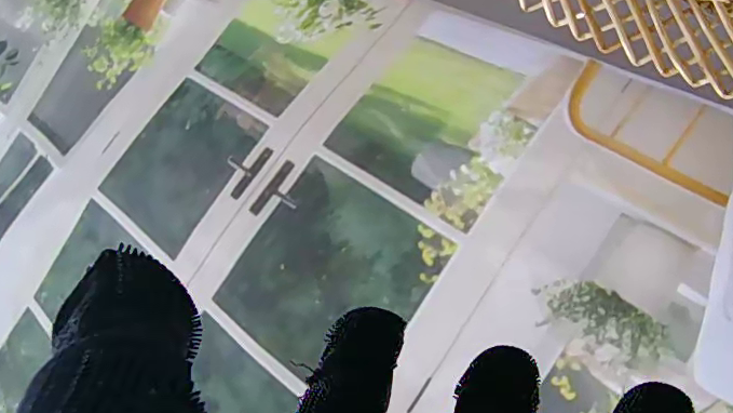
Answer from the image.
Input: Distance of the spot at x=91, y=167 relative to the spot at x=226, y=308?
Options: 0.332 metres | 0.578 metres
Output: 0.332 metres
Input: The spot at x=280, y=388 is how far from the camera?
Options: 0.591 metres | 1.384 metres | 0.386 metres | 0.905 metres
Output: 0.591 metres
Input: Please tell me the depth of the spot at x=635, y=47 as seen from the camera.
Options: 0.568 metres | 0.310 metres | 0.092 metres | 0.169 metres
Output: 0.310 metres
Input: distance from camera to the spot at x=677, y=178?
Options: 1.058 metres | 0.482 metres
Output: 0.482 metres
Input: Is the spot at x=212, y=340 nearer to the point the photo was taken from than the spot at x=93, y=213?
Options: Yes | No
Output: Yes
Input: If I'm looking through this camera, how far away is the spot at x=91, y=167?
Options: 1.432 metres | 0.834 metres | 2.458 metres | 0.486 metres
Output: 0.834 metres
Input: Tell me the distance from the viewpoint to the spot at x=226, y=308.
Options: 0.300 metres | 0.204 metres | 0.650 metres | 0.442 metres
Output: 0.650 metres
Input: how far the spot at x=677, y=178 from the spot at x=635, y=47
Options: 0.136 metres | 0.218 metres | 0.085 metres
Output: 0.218 metres
